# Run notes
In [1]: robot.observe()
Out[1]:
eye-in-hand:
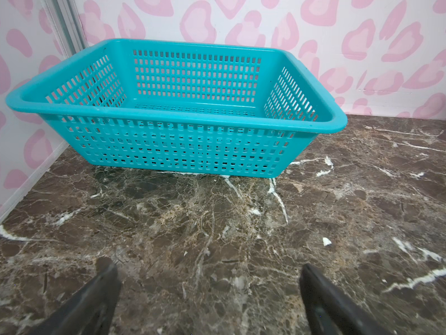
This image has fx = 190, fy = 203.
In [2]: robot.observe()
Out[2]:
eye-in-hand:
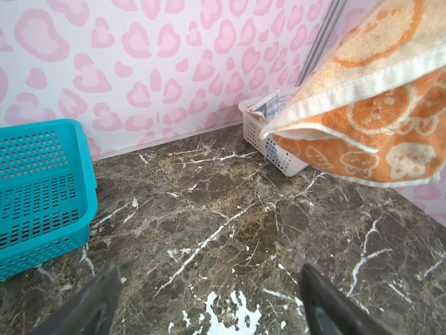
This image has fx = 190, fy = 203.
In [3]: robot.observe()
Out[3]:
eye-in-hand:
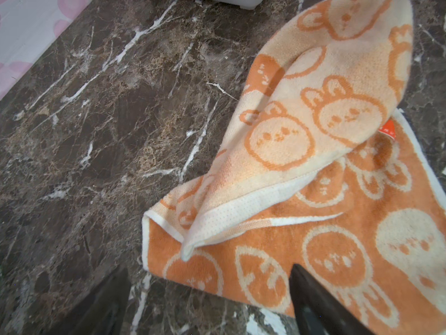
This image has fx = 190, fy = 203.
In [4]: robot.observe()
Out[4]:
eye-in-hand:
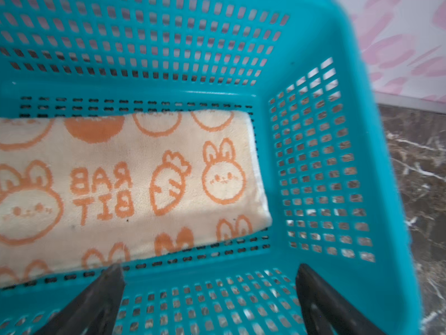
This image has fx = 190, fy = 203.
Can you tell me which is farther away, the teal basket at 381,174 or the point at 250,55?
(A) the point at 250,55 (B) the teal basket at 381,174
(A) the point at 250,55
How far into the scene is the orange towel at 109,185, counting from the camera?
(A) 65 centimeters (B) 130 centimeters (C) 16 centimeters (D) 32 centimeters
(C) 16 centimeters
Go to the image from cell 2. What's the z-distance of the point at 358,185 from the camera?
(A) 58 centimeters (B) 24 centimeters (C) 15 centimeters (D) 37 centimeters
(A) 58 centimeters
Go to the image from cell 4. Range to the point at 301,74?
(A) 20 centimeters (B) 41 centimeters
(A) 20 centimeters
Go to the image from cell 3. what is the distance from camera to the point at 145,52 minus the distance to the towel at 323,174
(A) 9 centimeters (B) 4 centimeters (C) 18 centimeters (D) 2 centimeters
(A) 9 centimeters
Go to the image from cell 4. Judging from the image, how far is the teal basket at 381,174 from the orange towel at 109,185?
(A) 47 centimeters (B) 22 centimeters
(B) 22 centimeters
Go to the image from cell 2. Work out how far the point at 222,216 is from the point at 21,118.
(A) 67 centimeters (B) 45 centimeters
(B) 45 centimeters
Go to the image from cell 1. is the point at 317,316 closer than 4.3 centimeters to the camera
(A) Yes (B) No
(B) No
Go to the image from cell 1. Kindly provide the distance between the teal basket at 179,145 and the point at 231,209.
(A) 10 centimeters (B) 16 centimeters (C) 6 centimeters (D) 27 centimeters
(A) 10 centimeters
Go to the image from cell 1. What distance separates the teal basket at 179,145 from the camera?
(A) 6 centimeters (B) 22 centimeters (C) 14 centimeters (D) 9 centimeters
(B) 22 centimeters
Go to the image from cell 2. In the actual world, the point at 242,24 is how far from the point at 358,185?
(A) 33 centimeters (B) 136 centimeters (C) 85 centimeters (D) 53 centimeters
(D) 53 centimeters
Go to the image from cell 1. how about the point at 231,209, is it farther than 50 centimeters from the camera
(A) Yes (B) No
(B) No
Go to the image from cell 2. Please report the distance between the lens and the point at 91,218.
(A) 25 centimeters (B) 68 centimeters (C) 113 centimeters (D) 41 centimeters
(A) 25 centimeters
